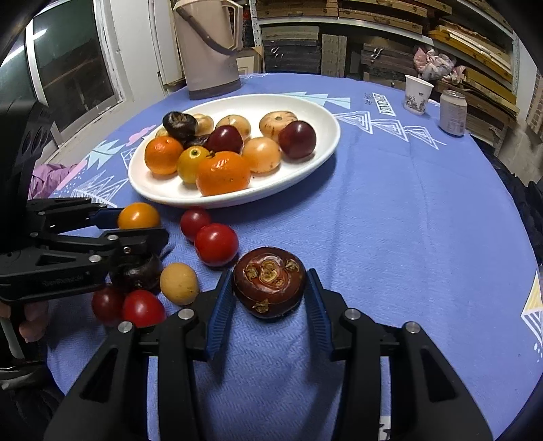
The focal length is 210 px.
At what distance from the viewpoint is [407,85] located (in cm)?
31.3

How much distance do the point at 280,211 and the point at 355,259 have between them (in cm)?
7.4

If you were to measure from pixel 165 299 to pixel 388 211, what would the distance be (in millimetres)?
199

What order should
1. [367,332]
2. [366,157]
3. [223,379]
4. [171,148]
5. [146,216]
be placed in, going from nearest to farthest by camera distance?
[367,332]
[223,379]
[146,216]
[171,148]
[366,157]

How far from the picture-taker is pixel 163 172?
208 millimetres

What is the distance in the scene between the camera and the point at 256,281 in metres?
0.107

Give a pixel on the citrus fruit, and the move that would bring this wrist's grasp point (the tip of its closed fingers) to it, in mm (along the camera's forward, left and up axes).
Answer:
(138, 215), offset (8, 100, 42)

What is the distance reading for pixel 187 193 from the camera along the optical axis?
19.5 centimetres

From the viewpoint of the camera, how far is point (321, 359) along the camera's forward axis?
0.328ft

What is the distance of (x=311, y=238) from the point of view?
158 millimetres

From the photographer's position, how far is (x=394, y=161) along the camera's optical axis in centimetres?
21.6

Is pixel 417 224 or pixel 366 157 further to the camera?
pixel 366 157

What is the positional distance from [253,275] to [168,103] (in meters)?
0.620

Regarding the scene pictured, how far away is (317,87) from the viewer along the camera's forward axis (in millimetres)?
440

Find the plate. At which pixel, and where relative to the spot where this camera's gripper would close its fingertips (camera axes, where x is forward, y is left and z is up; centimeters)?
(319,159), offset (3.4, -4.1, 8.9)

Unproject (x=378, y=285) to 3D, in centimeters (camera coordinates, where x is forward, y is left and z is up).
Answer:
(12.5, -7.6, -4.3)

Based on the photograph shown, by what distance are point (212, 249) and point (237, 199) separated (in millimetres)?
41

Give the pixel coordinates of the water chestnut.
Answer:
[269, 282]

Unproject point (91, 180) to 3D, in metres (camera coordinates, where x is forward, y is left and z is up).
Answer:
(0.268, 0.317, 0.076)

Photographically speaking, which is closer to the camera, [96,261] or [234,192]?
[96,261]
